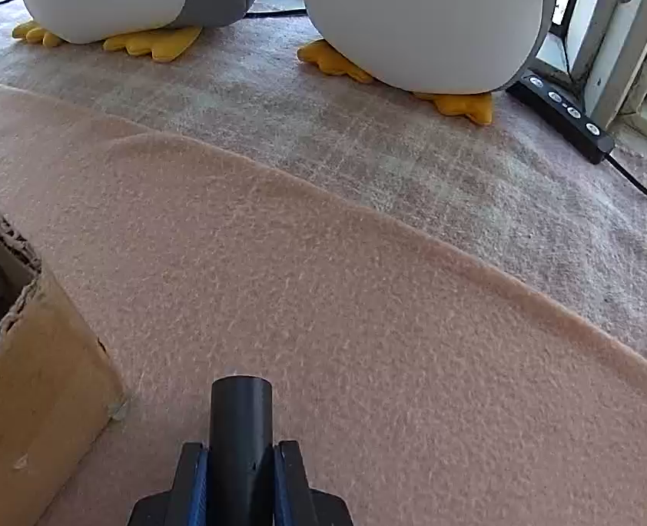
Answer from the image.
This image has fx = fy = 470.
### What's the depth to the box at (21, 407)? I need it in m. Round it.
roughly 0.08 meters

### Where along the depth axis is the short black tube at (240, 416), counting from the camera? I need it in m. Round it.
roughly 0.11 meters

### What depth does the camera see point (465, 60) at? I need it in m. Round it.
roughly 0.20 meters

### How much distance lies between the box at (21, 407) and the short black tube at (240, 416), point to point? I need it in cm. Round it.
roughly 5 centimeters

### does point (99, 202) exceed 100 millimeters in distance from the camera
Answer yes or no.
yes

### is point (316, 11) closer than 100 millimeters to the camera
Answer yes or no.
no

